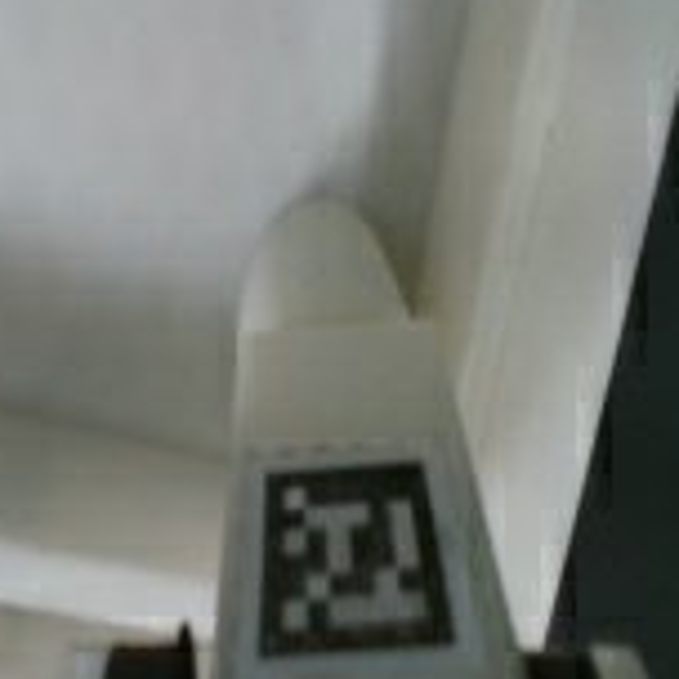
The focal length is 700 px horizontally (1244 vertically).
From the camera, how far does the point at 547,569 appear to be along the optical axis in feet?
0.450

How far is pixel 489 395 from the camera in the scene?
0.127 metres

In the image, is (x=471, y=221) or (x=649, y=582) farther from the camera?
(x=649, y=582)

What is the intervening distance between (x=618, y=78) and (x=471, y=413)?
0.039m

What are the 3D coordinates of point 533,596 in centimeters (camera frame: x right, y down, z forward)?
(3.7, 2.8, 13.8)

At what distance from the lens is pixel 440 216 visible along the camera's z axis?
142 millimetres

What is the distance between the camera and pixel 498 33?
4.94 inches

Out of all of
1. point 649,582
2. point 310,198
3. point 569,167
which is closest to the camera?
point 569,167

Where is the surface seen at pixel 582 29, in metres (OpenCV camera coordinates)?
(0.039, -0.028, 0.115)

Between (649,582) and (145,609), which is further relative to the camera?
(649,582)

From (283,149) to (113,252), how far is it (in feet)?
0.115

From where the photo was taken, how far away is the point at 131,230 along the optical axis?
13.5cm

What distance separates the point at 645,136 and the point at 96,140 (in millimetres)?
97

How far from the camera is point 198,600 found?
0.412 ft

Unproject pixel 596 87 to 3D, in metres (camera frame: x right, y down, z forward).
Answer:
(0.042, -0.023, 0.117)

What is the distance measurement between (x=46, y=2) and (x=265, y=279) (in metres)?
0.048

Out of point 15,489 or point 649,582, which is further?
point 649,582

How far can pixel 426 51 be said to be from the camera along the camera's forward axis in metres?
0.138

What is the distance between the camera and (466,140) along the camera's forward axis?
0.134 metres

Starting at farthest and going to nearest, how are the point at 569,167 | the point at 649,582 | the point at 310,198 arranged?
the point at 649,582
the point at 310,198
the point at 569,167

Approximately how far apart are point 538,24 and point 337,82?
1.53 inches

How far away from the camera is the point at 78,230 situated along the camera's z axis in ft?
0.435

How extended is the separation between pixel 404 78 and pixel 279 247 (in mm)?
31
